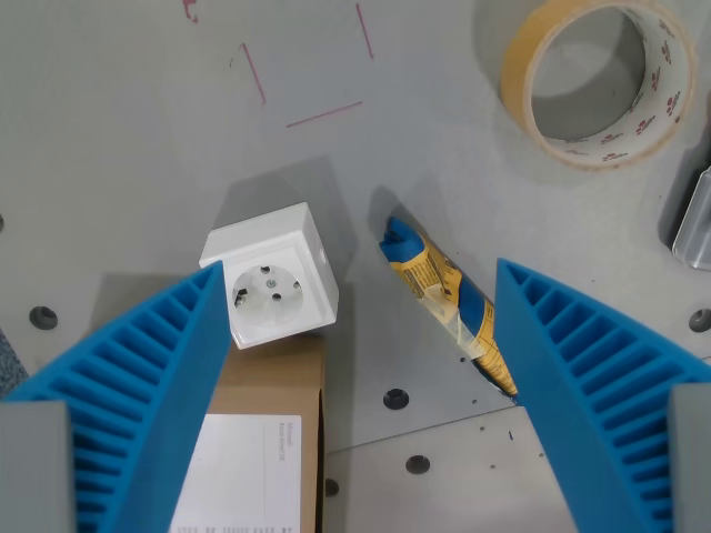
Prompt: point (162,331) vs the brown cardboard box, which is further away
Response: The brown cardboard box.

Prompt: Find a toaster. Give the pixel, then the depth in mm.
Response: Not in the image.

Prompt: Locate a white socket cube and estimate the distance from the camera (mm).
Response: (274,278), 387 millimetres

